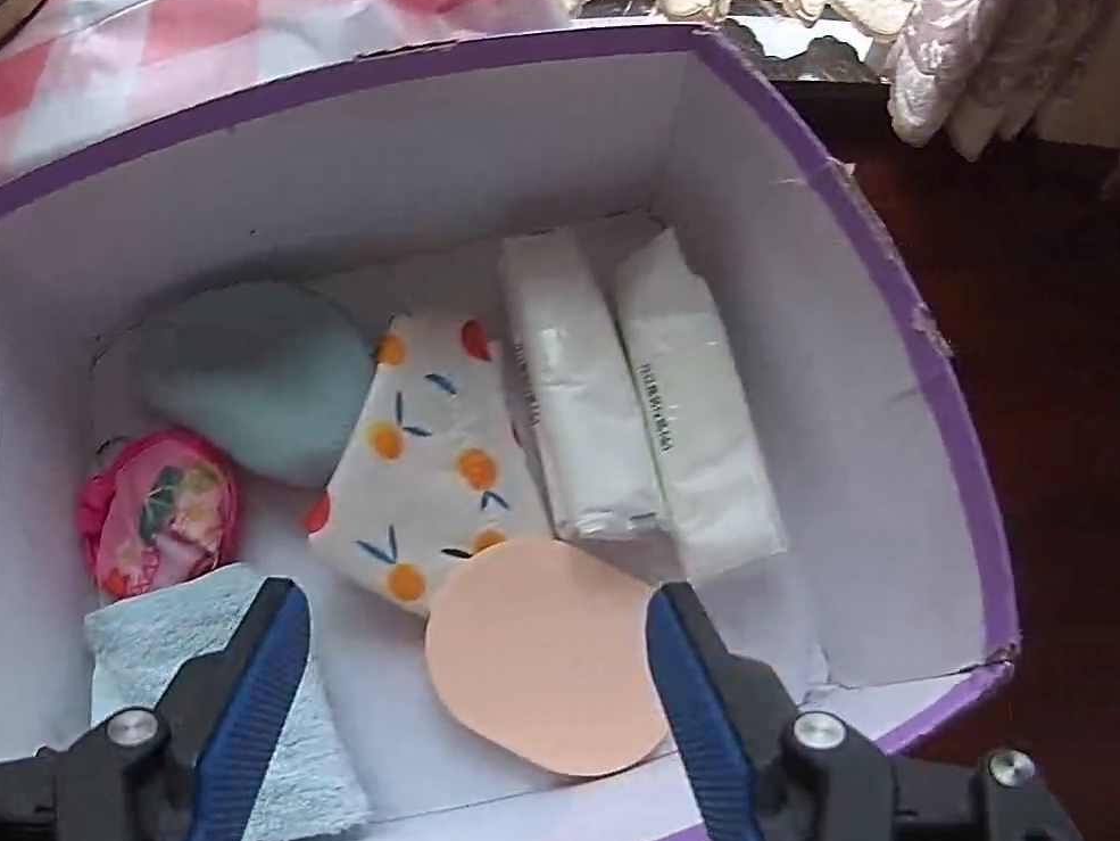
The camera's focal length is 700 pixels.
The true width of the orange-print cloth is 7.8cm.
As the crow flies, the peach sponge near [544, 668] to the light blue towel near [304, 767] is 9.1cm.
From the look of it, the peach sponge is 23.7cm from the camera.
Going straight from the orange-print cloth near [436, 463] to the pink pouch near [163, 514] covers 11.0cm.
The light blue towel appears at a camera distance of 20.8cm.
